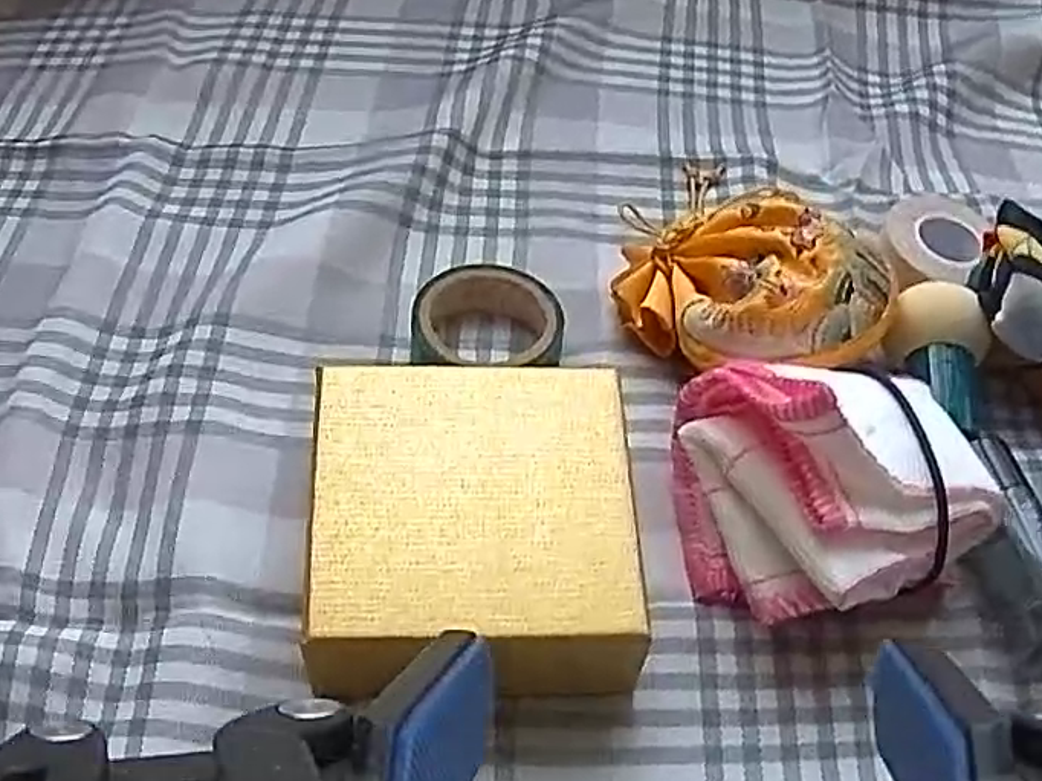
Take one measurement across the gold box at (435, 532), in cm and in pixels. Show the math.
Real span ≈ 8.5 cm
Endpoints: (309, 532), (636, 532)
Span in pixels = 636 − 309 = 327 px
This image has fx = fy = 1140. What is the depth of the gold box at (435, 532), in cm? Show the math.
Distance from the camera = focal length × real span ÷ span in pixels = 1140 × 8.5 ÷ 327 = 29.6 cm
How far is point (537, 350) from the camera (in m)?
0.36
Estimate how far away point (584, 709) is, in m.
0.30
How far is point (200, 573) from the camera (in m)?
0.29
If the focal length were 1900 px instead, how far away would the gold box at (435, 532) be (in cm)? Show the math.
Distance from the camera = focal length × real span ÷ span in pixels = 1900 × 8.5 ÷ 327 = 49.4 cm
